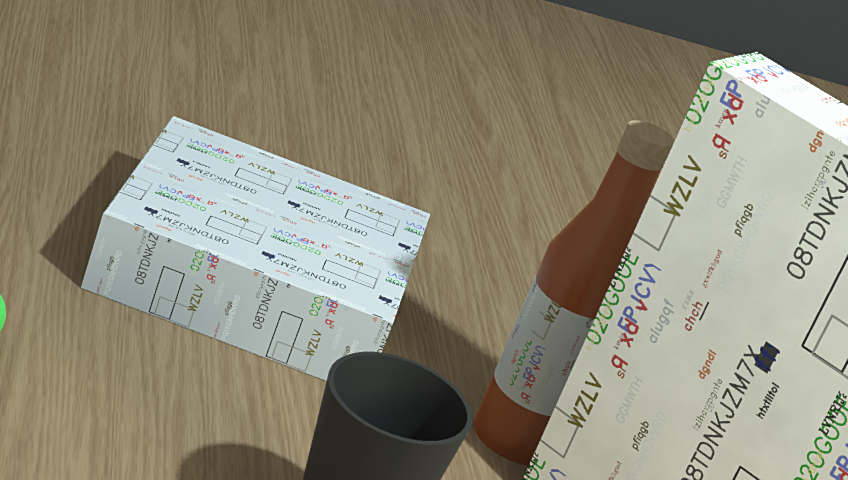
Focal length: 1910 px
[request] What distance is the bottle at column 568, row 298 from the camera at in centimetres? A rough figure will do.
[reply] 116
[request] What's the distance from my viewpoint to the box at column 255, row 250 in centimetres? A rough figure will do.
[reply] 122
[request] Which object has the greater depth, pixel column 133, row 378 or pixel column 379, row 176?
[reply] pixel column 379, row 176
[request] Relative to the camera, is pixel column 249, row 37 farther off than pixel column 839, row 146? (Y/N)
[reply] Y
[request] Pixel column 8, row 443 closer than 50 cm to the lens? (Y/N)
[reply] N
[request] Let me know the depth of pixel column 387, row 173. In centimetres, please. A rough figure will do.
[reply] 152
